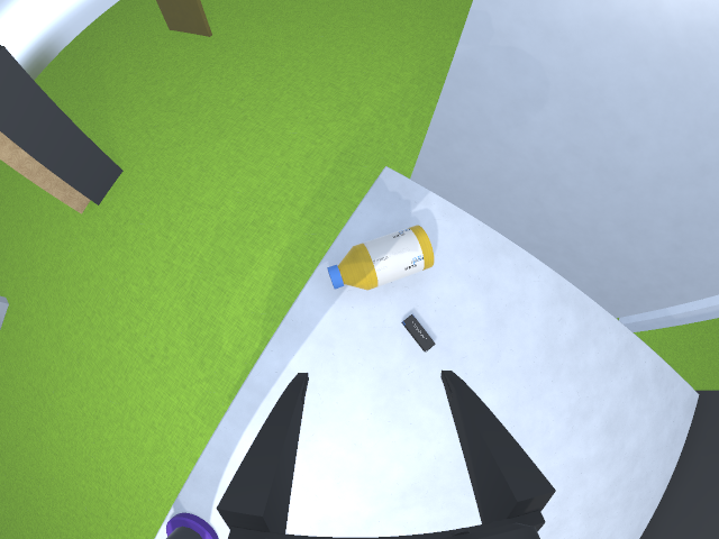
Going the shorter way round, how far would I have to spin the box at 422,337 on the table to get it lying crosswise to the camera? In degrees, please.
About 53°
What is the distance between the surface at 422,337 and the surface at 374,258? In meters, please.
About 0.127m
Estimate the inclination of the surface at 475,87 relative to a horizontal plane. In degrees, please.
About 90°
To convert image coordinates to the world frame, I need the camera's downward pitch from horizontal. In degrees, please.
About 76°
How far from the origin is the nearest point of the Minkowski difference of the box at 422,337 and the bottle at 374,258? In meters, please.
About 0.051m
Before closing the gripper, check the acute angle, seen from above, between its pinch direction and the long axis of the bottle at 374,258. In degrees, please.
About 20°
